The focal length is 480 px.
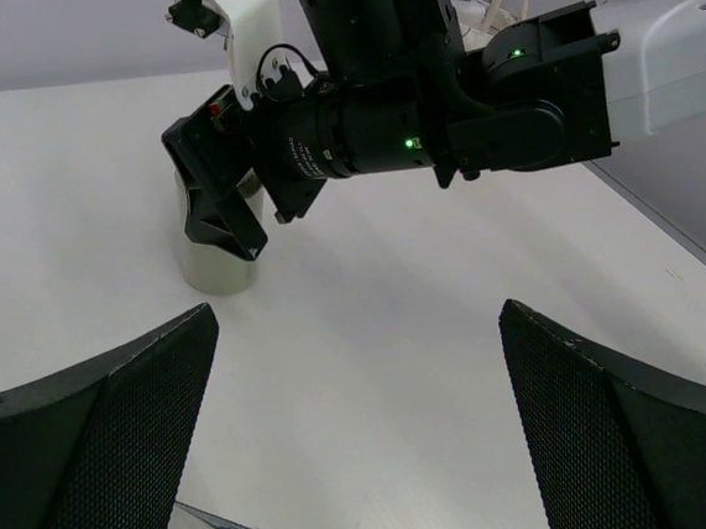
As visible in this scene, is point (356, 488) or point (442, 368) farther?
point (442, 368)

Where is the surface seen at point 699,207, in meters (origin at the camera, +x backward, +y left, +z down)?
(-0.693, -0.510, -0.085)

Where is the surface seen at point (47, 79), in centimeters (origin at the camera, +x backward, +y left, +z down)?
(-60.0, 38.0, -23.0)

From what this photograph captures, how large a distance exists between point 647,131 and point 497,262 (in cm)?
32.1

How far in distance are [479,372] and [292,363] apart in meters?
0.17

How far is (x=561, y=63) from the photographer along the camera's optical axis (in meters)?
0.22

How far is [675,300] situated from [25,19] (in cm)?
81.4

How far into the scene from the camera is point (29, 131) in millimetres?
539

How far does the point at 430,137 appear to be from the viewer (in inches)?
10.11

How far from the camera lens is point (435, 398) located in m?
0.42

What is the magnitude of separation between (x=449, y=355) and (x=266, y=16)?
31.7cm

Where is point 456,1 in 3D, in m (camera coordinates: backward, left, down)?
(-0.618, -0.136, -0.343)

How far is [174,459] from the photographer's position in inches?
4.64

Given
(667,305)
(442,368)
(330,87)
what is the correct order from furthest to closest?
(667,305) → (442,368) → (330,87)

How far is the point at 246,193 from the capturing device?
33.1 cm

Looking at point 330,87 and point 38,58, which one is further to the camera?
point 38,58

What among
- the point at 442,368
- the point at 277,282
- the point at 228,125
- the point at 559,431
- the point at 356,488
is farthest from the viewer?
the point at 277,282

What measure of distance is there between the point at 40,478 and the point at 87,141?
566 millimetres

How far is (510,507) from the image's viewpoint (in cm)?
36.7

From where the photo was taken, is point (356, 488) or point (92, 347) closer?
point (356, 488)

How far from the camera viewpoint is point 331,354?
16.78 inches

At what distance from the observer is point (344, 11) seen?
0.23 metres

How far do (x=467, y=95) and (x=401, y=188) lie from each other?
13.88 inches
